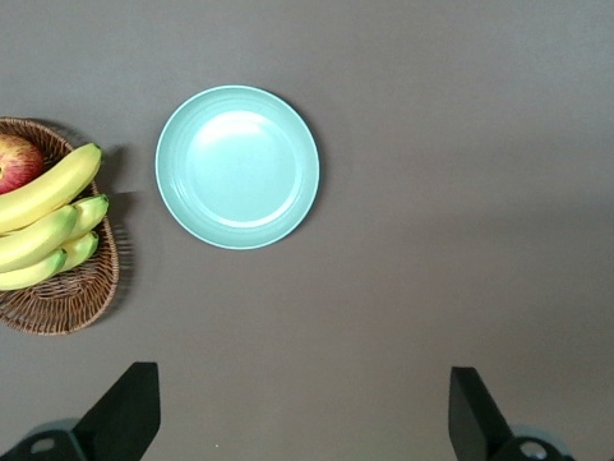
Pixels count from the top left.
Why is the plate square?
The plate is actually round, not square.
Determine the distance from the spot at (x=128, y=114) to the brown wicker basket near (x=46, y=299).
roughly 27.2 centimetres
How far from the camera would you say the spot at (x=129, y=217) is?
roughly 65.0 centimetres
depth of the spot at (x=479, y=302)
roughly 64.3 centimetres
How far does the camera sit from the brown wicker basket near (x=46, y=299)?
roughly 67.6 centimetres
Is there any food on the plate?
No, the plate is empty.
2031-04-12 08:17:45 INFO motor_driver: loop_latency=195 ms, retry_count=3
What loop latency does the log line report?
The log line reports a loop latency of 195 ms.
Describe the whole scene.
A plain grey surface is seen from above, with a turquoise plate near the upper middle. At the left edge, a woven basket holds bananas and a red apple. Two black gripper fingers reach in from the bottom of the view.
